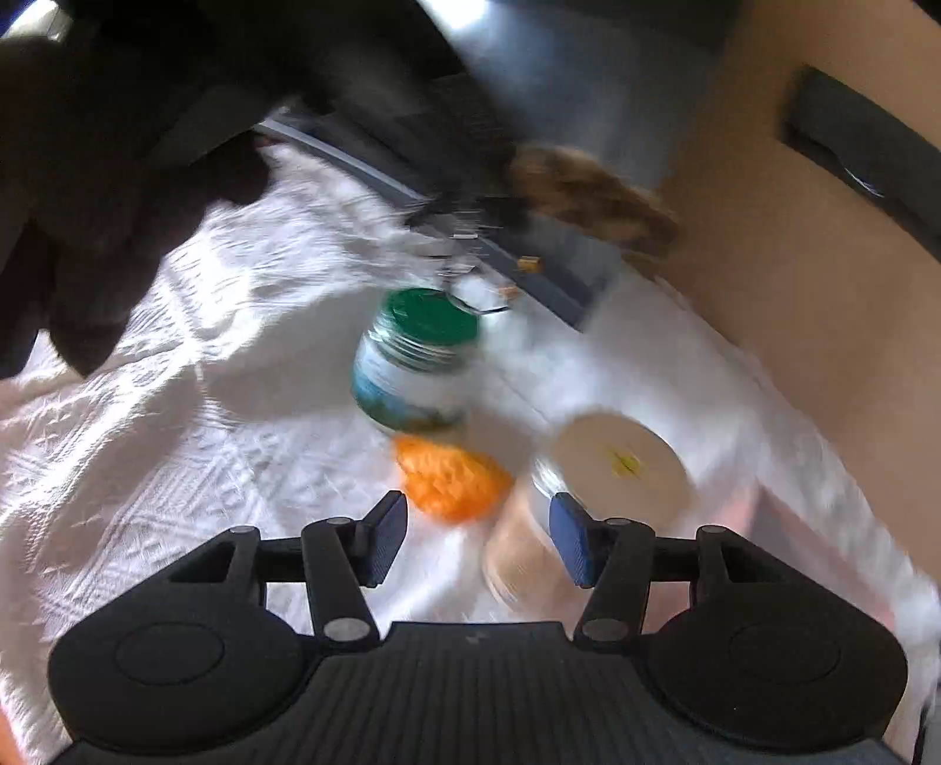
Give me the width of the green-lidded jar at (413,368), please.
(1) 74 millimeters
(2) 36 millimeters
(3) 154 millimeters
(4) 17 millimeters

1

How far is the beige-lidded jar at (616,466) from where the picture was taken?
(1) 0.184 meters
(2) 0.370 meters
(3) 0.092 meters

1

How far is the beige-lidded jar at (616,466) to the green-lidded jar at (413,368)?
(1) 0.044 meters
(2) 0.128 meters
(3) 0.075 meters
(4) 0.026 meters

2

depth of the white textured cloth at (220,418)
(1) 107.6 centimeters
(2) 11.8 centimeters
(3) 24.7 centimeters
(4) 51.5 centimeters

3

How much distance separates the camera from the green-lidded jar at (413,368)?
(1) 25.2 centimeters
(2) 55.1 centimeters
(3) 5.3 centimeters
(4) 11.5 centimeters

1

